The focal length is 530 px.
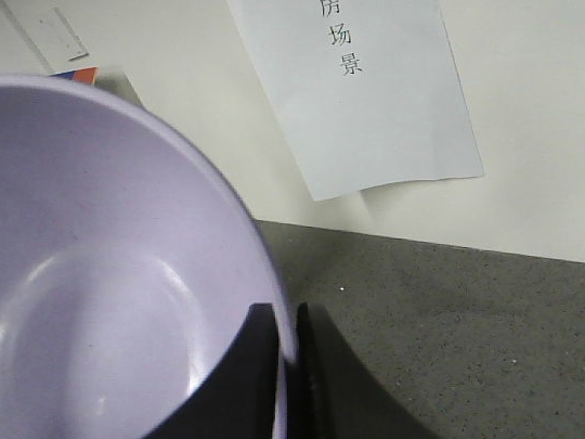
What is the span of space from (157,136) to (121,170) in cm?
2.2

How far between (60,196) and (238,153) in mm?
704

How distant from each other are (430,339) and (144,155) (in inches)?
19.78

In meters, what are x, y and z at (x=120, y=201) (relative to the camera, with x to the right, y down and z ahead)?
(-0.048, -0.005, 0.152)

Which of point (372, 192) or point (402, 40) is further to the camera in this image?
point (372, 192)

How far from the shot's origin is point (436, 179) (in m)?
0.619

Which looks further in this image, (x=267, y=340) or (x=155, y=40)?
(x=155, y=40)

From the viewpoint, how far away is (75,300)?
165mm

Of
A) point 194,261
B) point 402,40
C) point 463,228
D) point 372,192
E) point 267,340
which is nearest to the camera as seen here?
point 267,340

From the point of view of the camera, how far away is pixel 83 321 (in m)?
0.164

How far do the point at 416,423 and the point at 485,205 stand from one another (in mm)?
579

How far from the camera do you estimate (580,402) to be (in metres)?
0.462

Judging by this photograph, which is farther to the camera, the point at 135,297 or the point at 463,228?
the point at 463,228

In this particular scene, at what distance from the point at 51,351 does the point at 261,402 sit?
10.9 centimetres

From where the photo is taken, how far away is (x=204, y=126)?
0.849 m

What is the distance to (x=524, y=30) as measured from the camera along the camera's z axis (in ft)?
1.521

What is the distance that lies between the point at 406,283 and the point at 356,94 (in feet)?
0.791

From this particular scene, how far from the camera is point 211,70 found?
0.741 meters

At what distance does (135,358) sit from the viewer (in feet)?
0.525

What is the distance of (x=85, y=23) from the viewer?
0.839m

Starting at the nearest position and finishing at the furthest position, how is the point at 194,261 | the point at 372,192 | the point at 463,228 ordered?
the point at 194,261 < the point at 463,228 < the point at 372,192

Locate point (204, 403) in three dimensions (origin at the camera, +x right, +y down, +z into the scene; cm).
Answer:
(-1.2, 2.6, 7.7)

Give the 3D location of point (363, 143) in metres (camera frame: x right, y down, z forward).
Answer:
(0.082, -0.087, 0.614)
